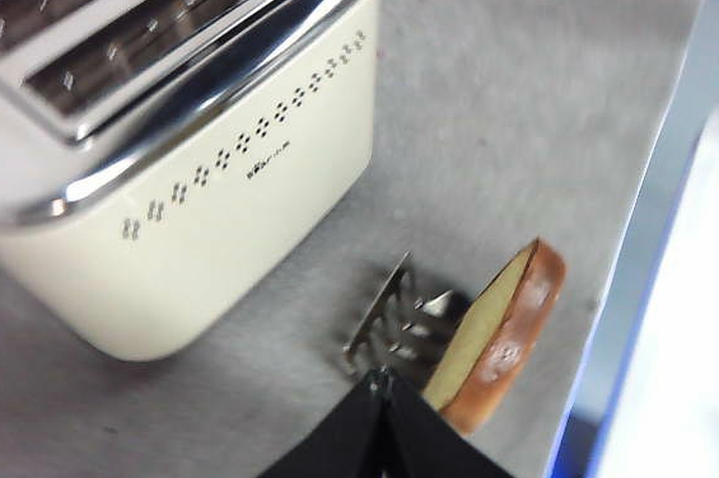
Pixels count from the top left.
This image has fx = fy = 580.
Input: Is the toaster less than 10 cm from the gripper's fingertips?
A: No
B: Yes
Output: A
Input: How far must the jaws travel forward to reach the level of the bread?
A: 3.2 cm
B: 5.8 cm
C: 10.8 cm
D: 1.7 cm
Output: C
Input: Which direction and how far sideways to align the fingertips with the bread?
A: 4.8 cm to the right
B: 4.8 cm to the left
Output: A
